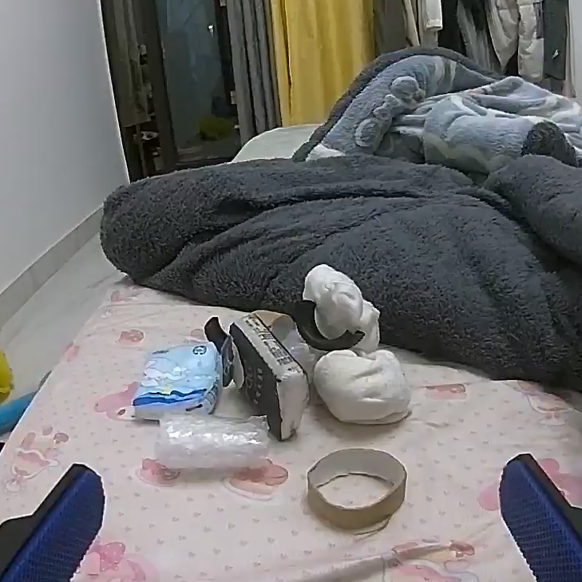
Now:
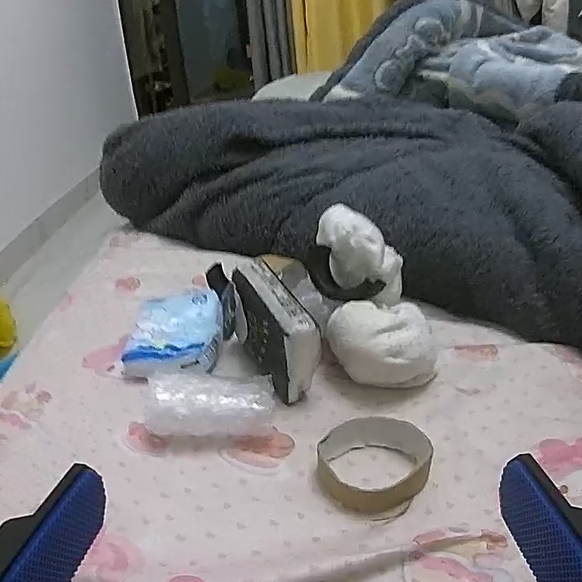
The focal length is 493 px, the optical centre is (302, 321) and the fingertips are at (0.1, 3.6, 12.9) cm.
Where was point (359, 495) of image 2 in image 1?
[344, 513]
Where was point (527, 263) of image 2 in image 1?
[490, 310]
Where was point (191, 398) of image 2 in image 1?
[197, 436]
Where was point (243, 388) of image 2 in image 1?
[242, 427]
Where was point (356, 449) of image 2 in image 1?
[340, 477]
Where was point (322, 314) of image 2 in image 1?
[309, 362]
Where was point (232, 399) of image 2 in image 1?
[233, 436]
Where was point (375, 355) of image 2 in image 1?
[355, 396]
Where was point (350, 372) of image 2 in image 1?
[334, 411]
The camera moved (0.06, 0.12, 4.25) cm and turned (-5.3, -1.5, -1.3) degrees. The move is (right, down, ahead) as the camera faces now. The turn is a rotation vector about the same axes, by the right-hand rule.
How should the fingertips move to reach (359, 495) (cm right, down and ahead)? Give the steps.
In image 1: (344, 513)
Lens distortion: too large to triangulate
Depth ≈ 21.0 cm
Right of the camera ≈ 2.6 cm
Down from the camera ≈ 7.8 cm
Offset = (right, down, depth) - fingertips = (2.6, 7.8, 21.0) - (0.1, 3.6, 12.9) = (2.5, 4.2, 8.1) cm
Would closing now pinch that exact spot? no
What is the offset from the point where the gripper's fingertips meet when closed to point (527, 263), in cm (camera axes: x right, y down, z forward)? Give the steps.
In image 1: (490, 310)
Lens distortion: too large to triangulate
Depth ≈ 30.6 cm
Right of the camera ≈ 15.2 cm
Down from the camera ≈ -4.0 cm
Offset = (right, down, depth) - fingertips = (15.2, -4.0, 30.6) - (0.1, 3.6, 12.9) = (15.1, -7.6, 17.7) cm
Would closing now pinch that exact spot? no
